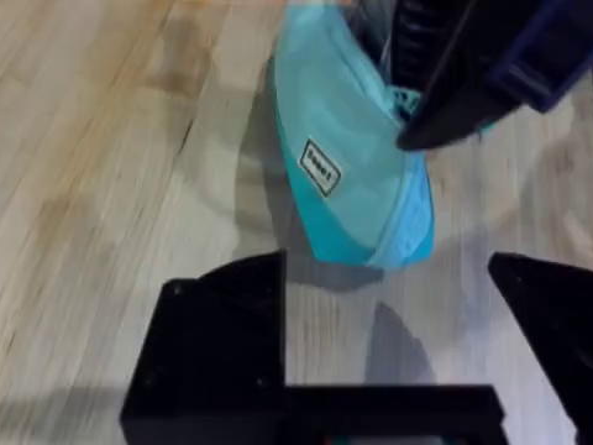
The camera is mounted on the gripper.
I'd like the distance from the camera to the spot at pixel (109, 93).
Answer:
Somewhere near 13.4 in.
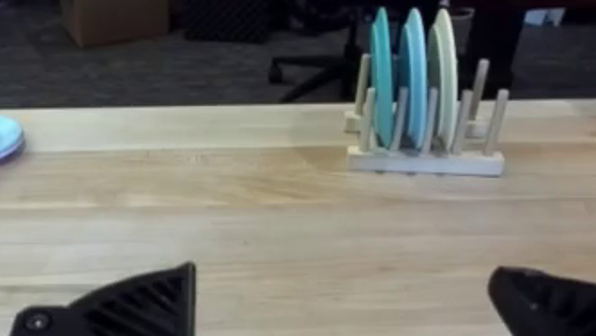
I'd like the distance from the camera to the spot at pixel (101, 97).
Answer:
Somewhere near 104.9 in.
